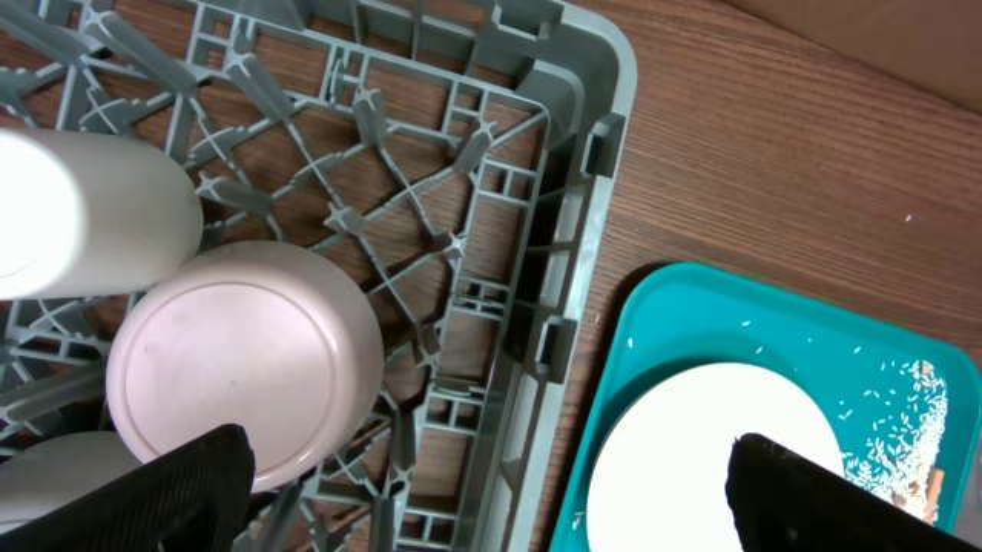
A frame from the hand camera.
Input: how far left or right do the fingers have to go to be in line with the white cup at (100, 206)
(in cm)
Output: 13.7 centimeters left
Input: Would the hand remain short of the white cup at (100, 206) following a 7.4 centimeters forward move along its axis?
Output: Yes
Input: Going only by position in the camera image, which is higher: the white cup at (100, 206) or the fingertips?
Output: The white cup at (100, 206)
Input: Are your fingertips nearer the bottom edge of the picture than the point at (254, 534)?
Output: No
